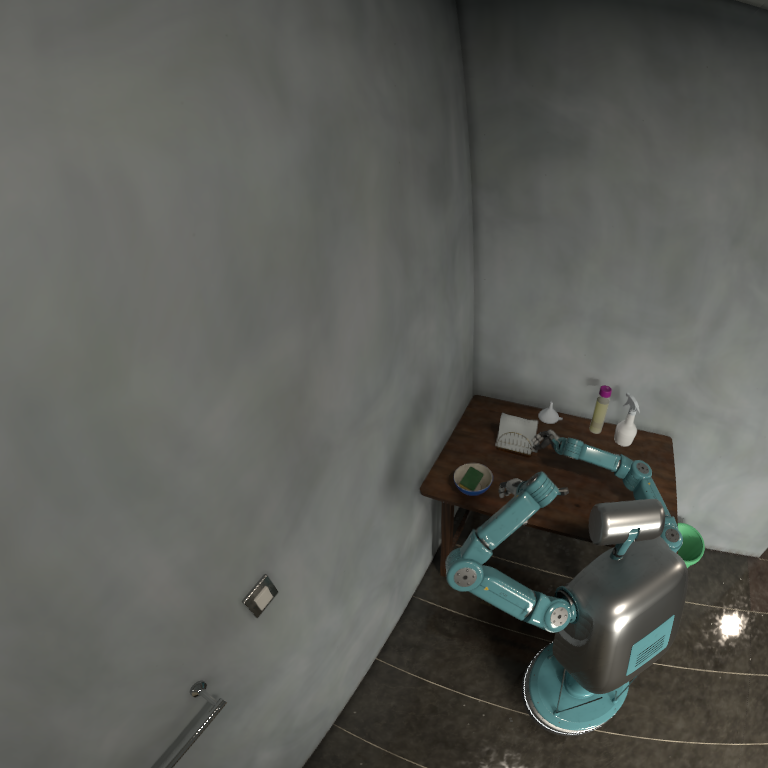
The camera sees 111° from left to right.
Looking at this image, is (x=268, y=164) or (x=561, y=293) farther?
(x=561, y=293)

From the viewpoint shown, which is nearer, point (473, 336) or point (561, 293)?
point (561, 293)

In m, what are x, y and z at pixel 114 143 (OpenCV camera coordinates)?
(-0.324, -0.289, 0.335)

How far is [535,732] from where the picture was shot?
1162 mm

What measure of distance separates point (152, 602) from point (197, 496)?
0.206 m

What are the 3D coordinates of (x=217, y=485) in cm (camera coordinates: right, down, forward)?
(-28.3, 17.2, 61.5)

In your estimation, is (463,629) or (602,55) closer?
(602,55)

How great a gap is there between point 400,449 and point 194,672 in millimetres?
913

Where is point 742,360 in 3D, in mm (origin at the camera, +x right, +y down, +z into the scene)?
(1522, -100, 1188)

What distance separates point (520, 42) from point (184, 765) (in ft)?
8.015

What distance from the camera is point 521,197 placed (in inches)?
54.13

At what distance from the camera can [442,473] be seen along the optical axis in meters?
1.571

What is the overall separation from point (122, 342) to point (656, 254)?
1649mm

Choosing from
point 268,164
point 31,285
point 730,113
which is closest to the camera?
point 31,285

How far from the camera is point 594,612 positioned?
31.26 inches

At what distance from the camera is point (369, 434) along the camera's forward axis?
1.078 meters

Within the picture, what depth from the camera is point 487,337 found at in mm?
1799

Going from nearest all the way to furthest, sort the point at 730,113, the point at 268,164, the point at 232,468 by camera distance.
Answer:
the point at 268,164, the point at 232,468, the point at 730,113

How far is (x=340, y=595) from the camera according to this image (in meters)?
1.115

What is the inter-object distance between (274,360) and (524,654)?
1.794m

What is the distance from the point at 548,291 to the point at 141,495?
62.15 inches

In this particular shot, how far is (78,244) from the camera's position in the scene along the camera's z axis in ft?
1.110

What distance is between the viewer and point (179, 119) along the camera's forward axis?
0.399m
